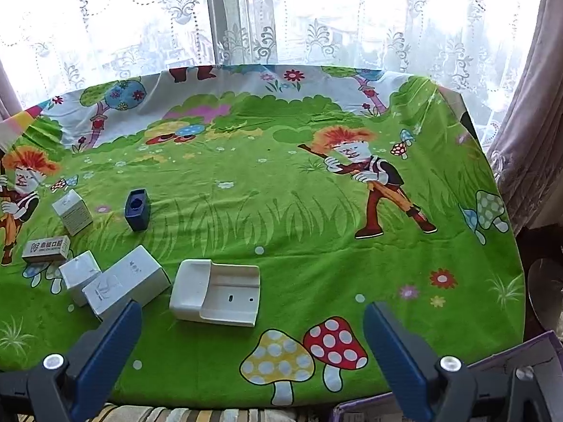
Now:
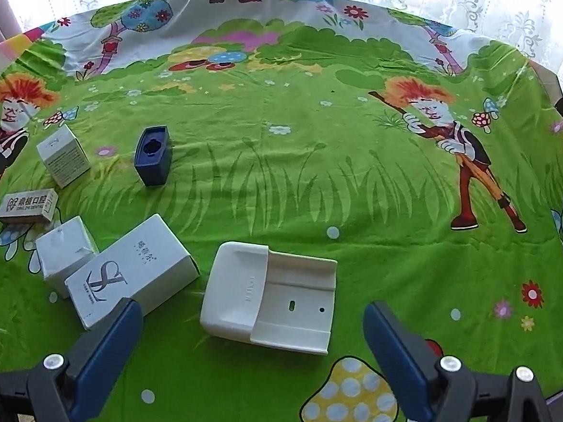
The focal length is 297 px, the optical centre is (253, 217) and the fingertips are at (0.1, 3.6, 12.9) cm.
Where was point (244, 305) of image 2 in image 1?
[195, 295]
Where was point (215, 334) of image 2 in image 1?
[180, 318]
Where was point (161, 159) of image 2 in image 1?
[142, 212]
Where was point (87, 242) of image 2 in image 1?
[96, 266]
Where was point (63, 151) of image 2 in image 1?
[73, 209]
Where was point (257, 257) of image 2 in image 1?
[204, 266]
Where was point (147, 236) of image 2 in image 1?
[135, 258]
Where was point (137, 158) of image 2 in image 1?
[126, 212]
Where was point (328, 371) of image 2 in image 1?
[257, 339]
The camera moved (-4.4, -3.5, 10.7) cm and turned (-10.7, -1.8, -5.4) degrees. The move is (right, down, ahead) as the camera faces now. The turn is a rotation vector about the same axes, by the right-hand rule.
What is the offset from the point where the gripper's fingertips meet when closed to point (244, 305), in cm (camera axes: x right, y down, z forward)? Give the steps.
Match in image 1: (195, 295)
Lens distortion: small
With the camera's turn undone = (195, 295) rotated by (10.7, 1.8, 5.4) degrees = (202, 233)
Parallax in y = 233 − 305 = -72 px
Pixels from centre = 233 − 217 = 16 px
Depth = (focal length × move down − pixels from centre × move ahead) ÷ parallax = (297 × (-3.5) − 16 × 10.7) ÷ (-72) = (-1039.5 − 171.2) ÷ (-72) = -1210.7 ÷ (-72) = 16.8 cm
Right of the camera ≈ -0.5 cm
Down from the camera ≈ 5.2 cm
Offset = (right, down, depth) − fingertips = (-0.5, 5.2, 16.8) − (0.1, 3.6, 12.9) = (-0.6, 1.6, 3.9) cm
Between the fingers? no
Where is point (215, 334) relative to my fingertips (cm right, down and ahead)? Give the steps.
Match in image 1: (180, 318)
Lens distortion: small
With the camera's turn undone = (180, 318) rotated by (10.7, 1.8, 5.4) degrees = (186, 252)
Parallax in y = 252 − 334 = -82 px
Pixels from centre = 252 − 217 = 35 px
Depth = (focal length × move down − pixels from centre × move ahead) ÷ parallax = (297 × (-3.5) − 35 × 10.7) ÷ (-82) = (-1039.5 − 374.5) ÷ (-82) = -1414 ÷ (-82) = 17.2 cm
Right of the camera ≈ -2.3 cm
Down from the camera ≈ 7.3 cm
Offset = (right, down, depth) − fingertips = (-2.3, 7.3, 17.2) − (0.1, 3.6, 12.9) = (-2.4, 3.7, 4.3) cm
Between the fingers? no
